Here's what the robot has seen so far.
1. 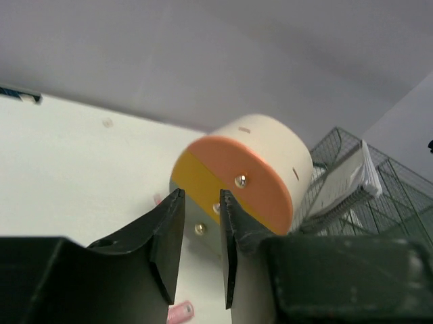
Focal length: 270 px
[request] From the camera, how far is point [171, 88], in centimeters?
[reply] 71.0
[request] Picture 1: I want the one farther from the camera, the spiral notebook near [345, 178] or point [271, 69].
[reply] point [271, 69]
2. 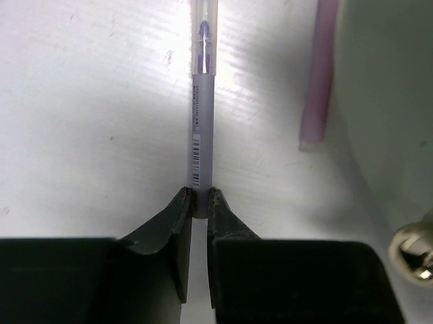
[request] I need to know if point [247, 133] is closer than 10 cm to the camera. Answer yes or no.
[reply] no
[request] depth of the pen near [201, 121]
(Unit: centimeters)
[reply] 13.2
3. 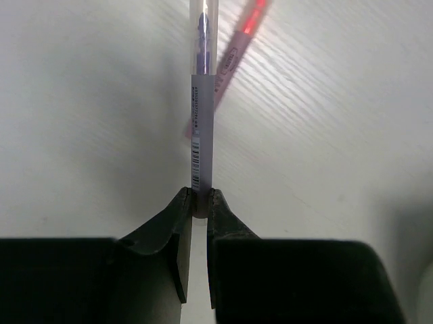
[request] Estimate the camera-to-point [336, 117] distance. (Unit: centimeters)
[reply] 19.6
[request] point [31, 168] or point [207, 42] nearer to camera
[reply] point [207, 42]
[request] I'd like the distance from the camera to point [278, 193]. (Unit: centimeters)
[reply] 21.4
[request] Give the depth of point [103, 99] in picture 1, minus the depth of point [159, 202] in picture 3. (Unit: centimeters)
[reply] 48.7
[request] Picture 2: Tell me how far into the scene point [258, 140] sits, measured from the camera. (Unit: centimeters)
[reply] 14.7
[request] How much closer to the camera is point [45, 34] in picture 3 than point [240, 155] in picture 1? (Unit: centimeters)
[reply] 24.7
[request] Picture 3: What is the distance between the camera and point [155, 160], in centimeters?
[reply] 19.7
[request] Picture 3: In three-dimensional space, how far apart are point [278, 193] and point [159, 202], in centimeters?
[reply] 9.5
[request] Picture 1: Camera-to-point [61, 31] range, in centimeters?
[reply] 55.7
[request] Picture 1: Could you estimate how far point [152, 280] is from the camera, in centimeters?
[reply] 7.1
